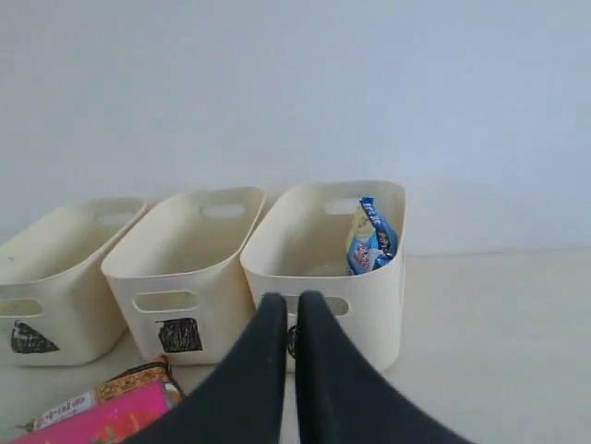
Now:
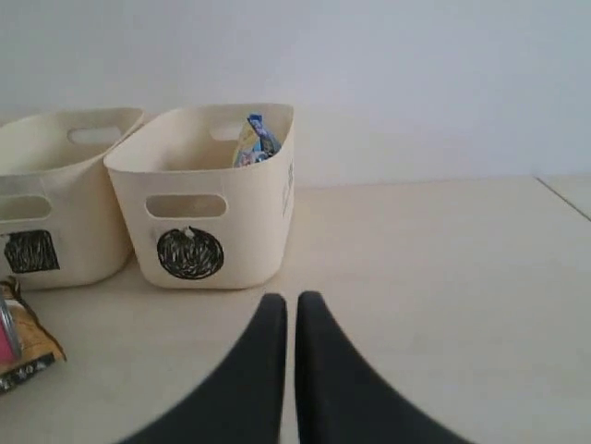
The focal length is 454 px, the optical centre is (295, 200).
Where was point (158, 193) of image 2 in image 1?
[287, 295]
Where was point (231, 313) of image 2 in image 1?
hidden
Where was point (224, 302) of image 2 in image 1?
hidden
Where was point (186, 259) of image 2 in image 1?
hidden
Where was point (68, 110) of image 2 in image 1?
[200, 191]
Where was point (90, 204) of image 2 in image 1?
[228, 296]
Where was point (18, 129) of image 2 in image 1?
[160, 211]
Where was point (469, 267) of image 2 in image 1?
out of view
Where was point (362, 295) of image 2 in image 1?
[486, 393]
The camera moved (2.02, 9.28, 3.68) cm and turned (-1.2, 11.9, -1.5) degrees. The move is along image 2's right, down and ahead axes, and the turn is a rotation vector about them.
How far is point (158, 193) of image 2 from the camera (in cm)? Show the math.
In image 1: (287, 295)
Lens distortion: small
Without the rotation = (287, 295) rotated by (1.2, -11.9, 1.5) degrees = (189, 286)
Parallax in y = 286 - 193 = 93 px
Pixels from centre = 286 - 200 = 86 px
Depth = (focal length × move down - pixels from centre × move ahead) / parallax = (454 × 9.28 - 86 × 3.68) / 93 = (4213.12 - 316.48) / 93 = 3896.64 / 93 = 41.9 cm
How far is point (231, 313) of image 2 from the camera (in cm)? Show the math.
In image 1: hidden, so can't triangulate
Depth by eye ≈ 45.4 cm
